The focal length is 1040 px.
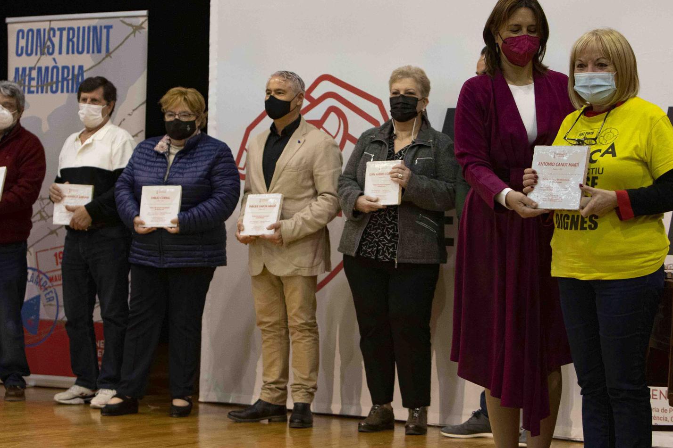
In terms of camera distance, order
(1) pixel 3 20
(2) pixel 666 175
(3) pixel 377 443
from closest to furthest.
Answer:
(2) pixel 666 175 < (3) pixel 377 443 < (1) pixel 3 20

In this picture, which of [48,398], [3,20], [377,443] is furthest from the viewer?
[3,20]

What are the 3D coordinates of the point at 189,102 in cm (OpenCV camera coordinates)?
(-70, -58, 492)

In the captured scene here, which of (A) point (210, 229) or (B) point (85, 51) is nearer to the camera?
(A) point (210, 229)

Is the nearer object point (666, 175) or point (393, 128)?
point (666, 175)

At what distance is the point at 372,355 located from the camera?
465 cm

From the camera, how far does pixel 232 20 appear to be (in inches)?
207

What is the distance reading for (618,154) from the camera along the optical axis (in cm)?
284

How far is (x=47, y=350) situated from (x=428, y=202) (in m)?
2.51

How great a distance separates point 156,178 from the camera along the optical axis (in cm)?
491

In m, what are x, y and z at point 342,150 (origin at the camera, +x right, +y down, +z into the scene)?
(0.03, -0.36, 5.07)

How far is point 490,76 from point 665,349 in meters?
0.96

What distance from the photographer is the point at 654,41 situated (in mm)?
4371

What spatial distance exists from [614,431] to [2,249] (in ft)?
11.2

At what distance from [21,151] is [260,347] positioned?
5.27 ft

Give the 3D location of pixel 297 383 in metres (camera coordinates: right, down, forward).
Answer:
(-0.18, 0.74, 4.83)

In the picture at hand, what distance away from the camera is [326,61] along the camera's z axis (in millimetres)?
5056

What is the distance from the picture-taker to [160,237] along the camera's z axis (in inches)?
189

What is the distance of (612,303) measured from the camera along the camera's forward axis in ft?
9.20

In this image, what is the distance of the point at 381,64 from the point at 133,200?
4.41ft

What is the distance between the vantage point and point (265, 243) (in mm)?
4834

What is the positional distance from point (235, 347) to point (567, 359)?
2.55m

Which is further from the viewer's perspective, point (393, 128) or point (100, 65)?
point (100, 65)
